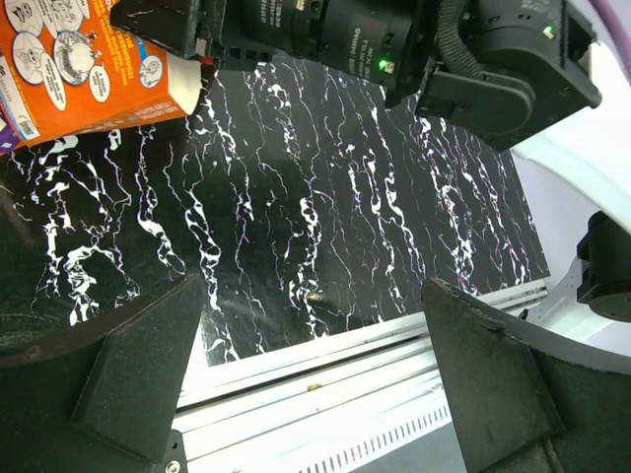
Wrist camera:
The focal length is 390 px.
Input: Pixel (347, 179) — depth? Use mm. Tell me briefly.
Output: Pixel (347, 179) is at a depth of 620 mm.
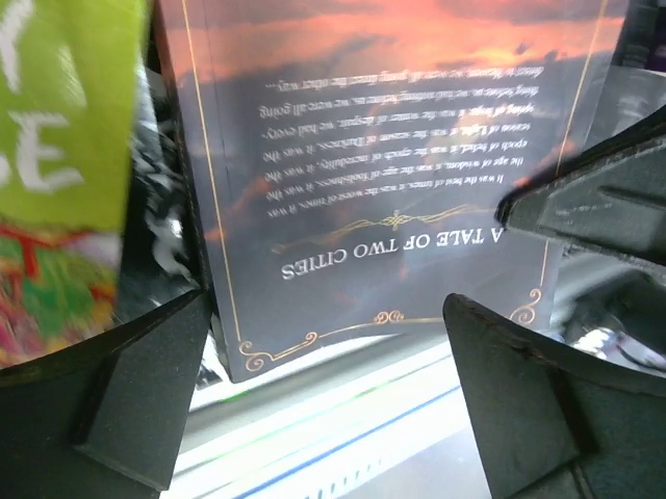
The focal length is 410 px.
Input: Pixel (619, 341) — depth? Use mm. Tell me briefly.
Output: Pixel (619, 341) is at a depth of 452 mm.
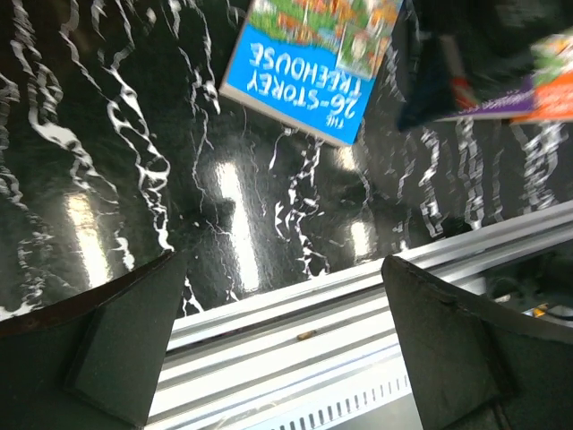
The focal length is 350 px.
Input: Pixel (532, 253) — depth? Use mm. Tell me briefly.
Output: Pixel (532, 253) is at a depth of 449 mm.
